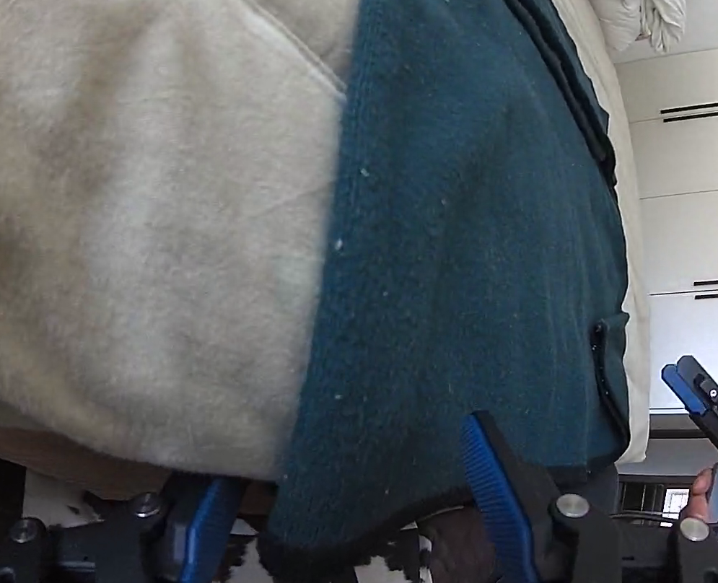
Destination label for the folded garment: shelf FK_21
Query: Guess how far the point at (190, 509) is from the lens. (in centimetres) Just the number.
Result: 7.3
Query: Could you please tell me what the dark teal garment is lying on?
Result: The dark teal garment is lying on a bed with a beige cover.
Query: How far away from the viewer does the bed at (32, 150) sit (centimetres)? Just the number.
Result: 4.8
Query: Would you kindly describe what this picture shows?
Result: A dark knitted garment is spread out over a light fuzzy cover, with black and blue gripper jaws along the bottom and white cabinets in the background.
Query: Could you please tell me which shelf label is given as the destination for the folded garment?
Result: Shelf FK_21
